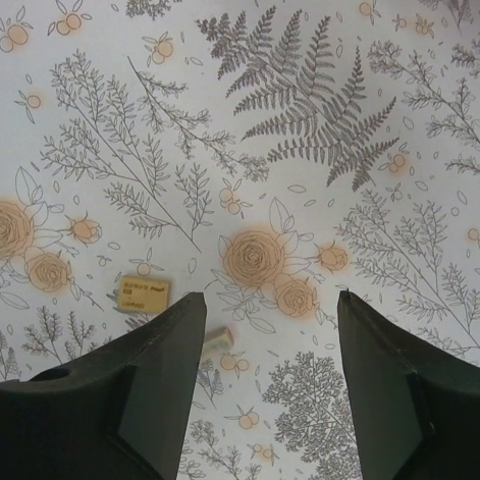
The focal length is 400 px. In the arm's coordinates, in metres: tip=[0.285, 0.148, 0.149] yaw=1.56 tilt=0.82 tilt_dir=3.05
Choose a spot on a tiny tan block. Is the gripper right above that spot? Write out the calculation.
Tiny tan block: pixel (142, 295)
Spot straight below the gripper: (257, 265)
Offset right in the picture ≈ -0.078 m
Offset up in the picture ≈ -0.019 m
Picture right, in the arm's axes = (cos(yaw), sin(yaw)) = (cos(1.56), sin(1.56)) = (0.011, 1.000)
Picture up, in the arm's axes = (-sin(yaw), cos(yaw)) = (-1.000, 0.011)
Move = offset right × picture right + offset up × picture up = -0.078 × (0.011, 1.000) + (-0.019) × (-1.000, 0.011) = (0.018, -0.078) m
Target = tip + move = (0.285, 0.148) + (0.018, -0.078) = (0.303, 0.070) m
Length of the move = √(0.018² + (-0.078)²) = 0.080 m
Lined up (within 0.02 m)? 0.080 ≥ 0.02, so no
